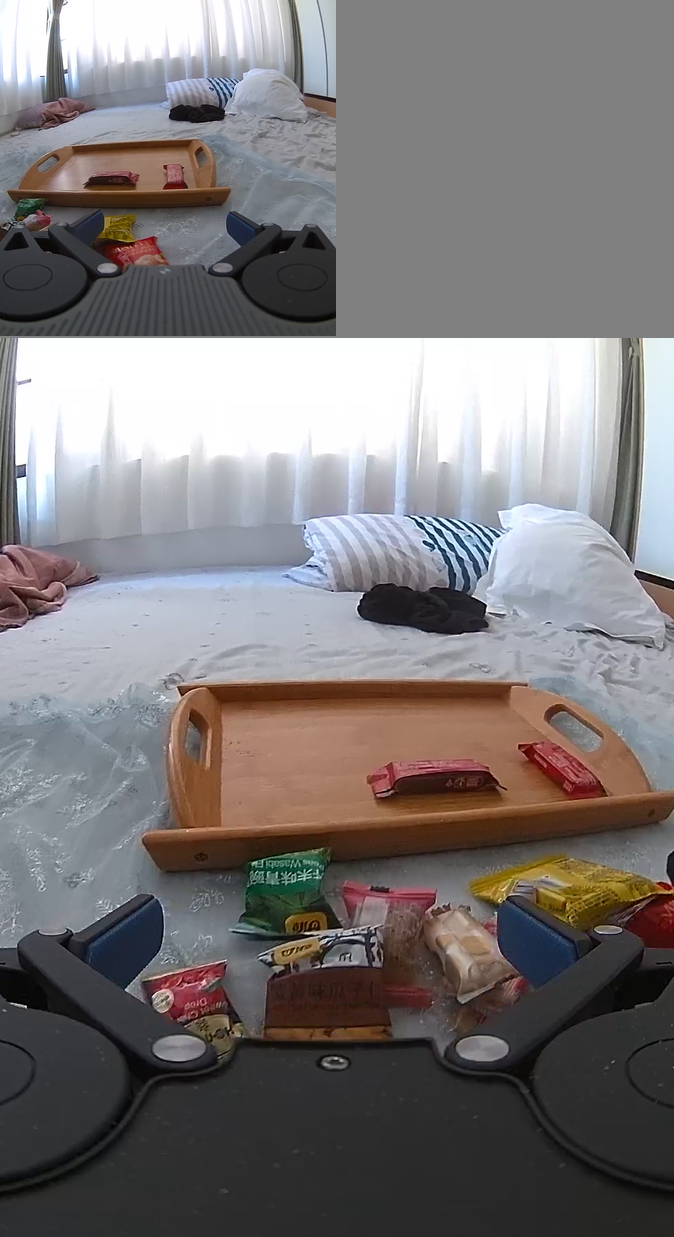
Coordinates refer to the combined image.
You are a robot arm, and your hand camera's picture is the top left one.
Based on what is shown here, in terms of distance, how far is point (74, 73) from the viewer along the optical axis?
158.8cm

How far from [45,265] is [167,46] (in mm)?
1800

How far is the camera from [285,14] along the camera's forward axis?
120.6 cm

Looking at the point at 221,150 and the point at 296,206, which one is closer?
the point at 296,206

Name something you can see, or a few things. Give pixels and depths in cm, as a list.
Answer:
- red pouch (139, 251): 15.5 cm

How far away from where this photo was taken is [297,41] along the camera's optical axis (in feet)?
4.149

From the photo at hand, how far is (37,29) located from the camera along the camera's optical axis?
1.151m

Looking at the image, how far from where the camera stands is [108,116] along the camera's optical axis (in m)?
1.164

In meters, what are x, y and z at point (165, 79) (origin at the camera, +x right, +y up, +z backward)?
(-0.018, 0.778, -1.610)

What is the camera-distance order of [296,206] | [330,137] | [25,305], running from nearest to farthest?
1. [25,305]
2. [296,206]
3. [330,137]

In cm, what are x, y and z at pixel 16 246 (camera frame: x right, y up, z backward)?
(-6.8, -3.6, -6.4)

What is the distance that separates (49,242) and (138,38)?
1841 mm

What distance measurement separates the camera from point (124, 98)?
1701 mm

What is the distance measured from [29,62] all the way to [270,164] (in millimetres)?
1761

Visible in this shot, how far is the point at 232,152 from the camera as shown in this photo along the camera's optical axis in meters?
0.395

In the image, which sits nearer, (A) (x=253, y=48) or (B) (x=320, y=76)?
(B) (x=320, y=76)

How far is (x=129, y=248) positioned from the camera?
0.158 metres

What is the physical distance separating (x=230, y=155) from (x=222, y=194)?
0.528ft
